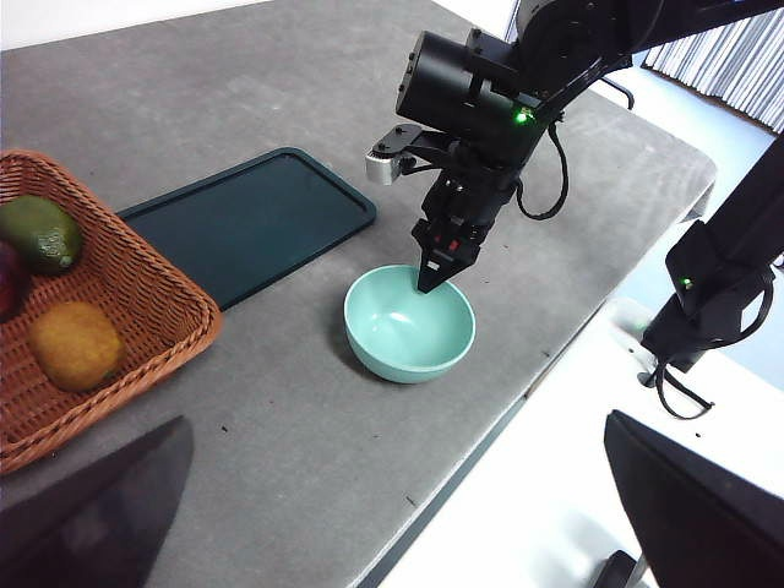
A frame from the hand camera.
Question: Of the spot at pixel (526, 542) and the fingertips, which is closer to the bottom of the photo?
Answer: The spot at pixel (526, 542).

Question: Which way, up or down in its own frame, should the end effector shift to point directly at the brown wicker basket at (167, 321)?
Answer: Down.

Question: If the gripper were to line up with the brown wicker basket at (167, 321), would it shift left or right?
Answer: Left.

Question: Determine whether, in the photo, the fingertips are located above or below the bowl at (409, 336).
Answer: Below.

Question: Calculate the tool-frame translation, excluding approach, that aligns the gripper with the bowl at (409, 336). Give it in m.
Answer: Right: 0.007 meters; down: 0.157 meters.

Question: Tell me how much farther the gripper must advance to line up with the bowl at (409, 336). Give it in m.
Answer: About 0.389 meters.

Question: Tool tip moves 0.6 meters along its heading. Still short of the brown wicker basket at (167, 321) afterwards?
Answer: No.

